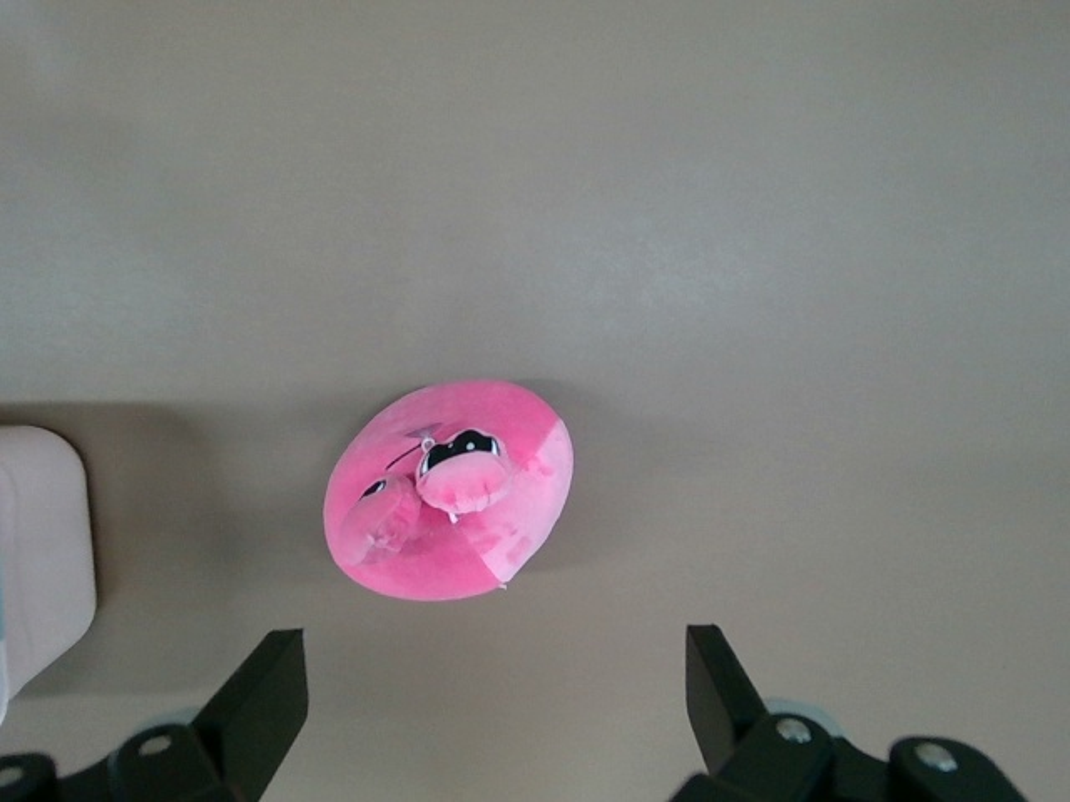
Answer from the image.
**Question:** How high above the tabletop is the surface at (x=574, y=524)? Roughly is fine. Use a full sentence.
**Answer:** Relative to the tabletop, the height of the surface at (x=574, y=524) is 0 millimeters.

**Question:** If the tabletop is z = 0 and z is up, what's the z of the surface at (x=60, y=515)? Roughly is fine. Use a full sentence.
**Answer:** Measured up from the tabletop, the surface at (x=60, y=515) is at 53 millimeters.

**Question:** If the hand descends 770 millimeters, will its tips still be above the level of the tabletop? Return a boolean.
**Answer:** false

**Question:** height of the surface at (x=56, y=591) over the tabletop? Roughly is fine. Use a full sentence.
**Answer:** Relative to the tabletop, the height of the surface at (x=56, y=591) is 66 millimeters.

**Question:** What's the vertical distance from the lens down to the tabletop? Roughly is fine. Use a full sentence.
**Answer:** The camera is 541 millimeters above the tabletop.

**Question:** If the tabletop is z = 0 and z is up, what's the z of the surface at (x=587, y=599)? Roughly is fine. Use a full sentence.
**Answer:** Measured up from the tabletop, the surface at (x=587, y=599) is at 0 millimeters.

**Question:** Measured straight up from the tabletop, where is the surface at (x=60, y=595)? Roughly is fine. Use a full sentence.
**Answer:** The surface at (x=60, y=595) is 59 millimeters above the tabletop.

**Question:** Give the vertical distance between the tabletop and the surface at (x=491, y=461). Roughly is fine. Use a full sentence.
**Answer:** The surface at (x=491, y=461) is 179 millimeters above the tabletop.

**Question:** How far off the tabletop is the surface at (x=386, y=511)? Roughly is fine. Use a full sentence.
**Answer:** Measured up from the tabletop, the surface at (x=386, y=511) is at 183 millimeters.

